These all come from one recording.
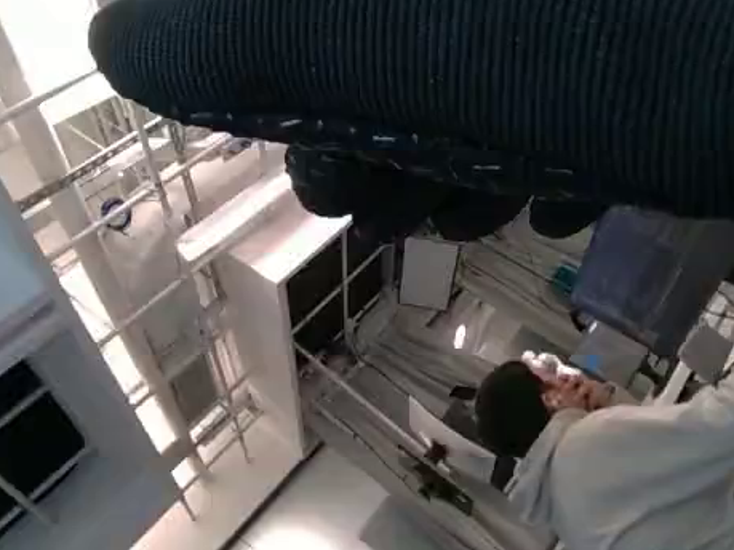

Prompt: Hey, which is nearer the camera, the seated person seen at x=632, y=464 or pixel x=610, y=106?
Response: Pixel x=610, y=106

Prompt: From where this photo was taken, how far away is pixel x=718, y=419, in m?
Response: About 0.958 m

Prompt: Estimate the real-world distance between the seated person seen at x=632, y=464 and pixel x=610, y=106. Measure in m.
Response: About 1.111 m

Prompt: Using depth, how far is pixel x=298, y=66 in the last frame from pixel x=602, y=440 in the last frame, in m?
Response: About 1.117 m

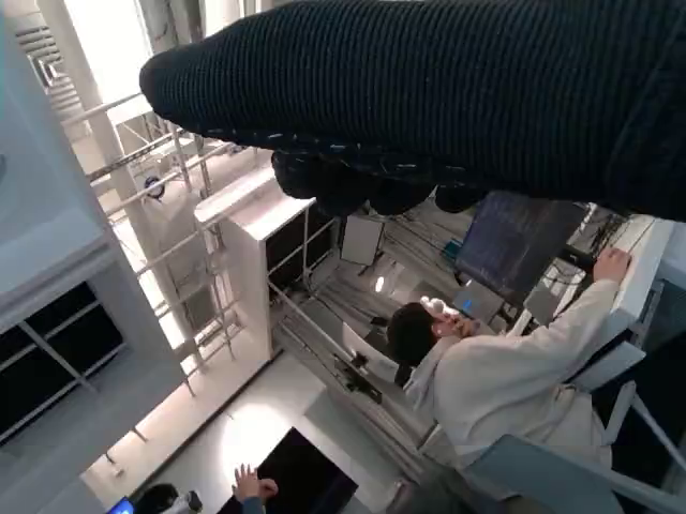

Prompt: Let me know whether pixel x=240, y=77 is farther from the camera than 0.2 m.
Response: No

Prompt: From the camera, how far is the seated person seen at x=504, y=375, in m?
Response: About 1.040 m

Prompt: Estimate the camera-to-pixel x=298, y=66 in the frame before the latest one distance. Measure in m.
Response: About 0.074 m

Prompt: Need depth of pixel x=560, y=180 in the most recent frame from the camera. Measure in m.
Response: About 0.060 m

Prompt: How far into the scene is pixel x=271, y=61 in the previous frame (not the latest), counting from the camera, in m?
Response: About 0.075 m

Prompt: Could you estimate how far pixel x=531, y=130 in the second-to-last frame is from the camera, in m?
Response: About 0.064 m

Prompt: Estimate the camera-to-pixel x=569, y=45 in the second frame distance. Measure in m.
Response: About 0.054 m

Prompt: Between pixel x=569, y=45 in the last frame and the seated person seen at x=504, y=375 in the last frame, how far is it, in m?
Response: About 1.098 m

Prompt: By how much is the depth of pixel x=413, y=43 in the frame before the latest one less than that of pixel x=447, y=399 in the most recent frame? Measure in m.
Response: 1.046 m

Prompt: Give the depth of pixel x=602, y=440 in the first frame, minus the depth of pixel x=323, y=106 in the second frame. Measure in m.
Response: 0.997 m

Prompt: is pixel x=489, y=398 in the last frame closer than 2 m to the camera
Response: Yes

